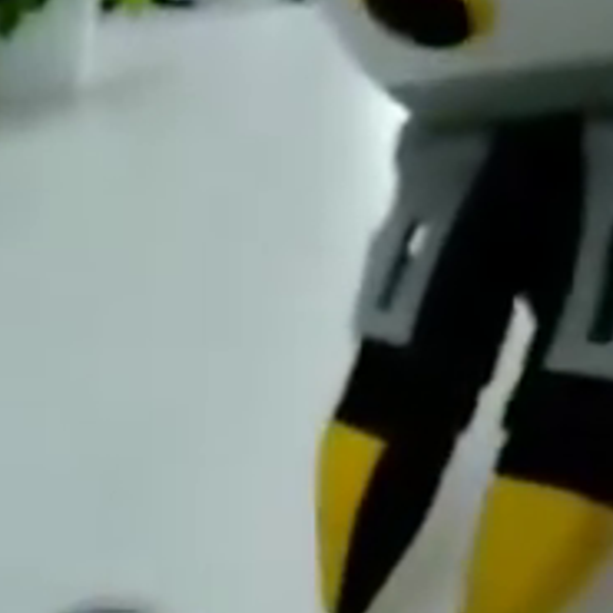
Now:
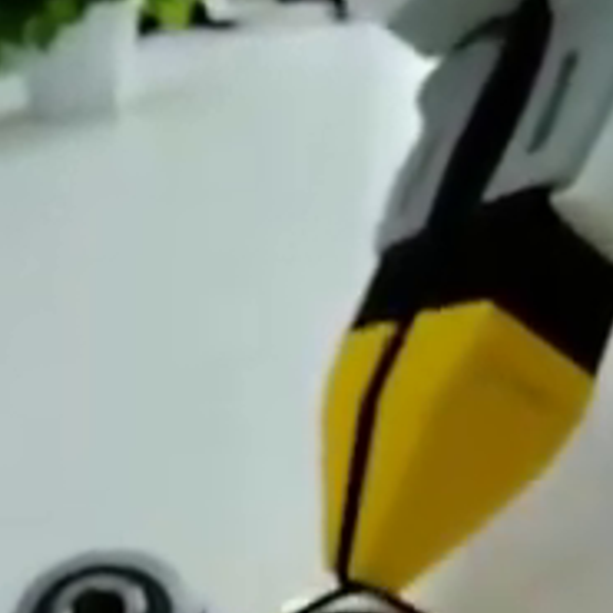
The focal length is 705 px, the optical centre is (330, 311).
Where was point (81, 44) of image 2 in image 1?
[43, 31]
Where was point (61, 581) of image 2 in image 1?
out of view
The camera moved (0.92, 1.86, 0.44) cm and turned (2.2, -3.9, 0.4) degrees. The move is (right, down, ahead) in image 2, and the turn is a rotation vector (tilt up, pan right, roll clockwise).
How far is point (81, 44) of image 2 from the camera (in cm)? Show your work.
Match in image 1: (43, 31)
Lens distortion: too large to triangulate
Estimated depth ≈ 70.9 cm
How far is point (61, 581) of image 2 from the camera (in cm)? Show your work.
Match in image 1: out of view, so can't triangulate
Estimated depth ≈ 13.6 cm
